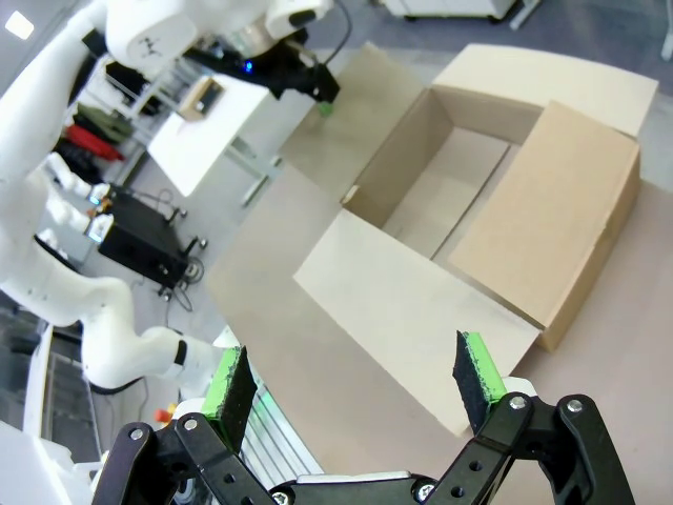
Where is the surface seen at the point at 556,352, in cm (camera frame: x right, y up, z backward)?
(26.0, -10.9, -39.5)

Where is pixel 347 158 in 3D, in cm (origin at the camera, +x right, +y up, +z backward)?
(1.6, 15.7, -57.4)

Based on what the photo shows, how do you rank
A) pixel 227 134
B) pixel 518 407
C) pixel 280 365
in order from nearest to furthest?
1. pixel 518 407
2. pixel 280 365
3. pixel 227 134

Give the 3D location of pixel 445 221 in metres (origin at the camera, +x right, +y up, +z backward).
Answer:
(0.166, 0.061, -0.569)

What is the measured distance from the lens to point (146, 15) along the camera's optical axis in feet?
0.885

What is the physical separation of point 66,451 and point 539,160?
4.542 feet

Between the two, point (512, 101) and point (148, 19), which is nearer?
point (148, 19)

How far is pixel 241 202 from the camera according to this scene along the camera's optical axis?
2811 mm

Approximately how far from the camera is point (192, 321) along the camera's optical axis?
2502 millimetres

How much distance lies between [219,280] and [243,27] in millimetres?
633

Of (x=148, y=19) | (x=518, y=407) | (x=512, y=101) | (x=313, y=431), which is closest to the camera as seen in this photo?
(x=518, y=407)

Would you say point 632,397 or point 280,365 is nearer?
point 632,397

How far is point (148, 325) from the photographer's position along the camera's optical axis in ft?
9.449

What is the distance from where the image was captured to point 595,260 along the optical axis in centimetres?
34.5

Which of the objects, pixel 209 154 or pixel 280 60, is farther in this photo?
pixel 209 154

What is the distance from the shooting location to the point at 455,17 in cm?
224.1

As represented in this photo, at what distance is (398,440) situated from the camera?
0.467 m

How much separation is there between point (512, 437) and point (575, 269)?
1.006 feet

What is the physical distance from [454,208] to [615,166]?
270 millimetres

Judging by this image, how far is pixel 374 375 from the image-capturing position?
53.4 cm

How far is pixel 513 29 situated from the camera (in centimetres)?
185.0

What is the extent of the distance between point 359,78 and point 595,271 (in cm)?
43.6

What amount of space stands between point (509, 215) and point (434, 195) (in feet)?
0.812
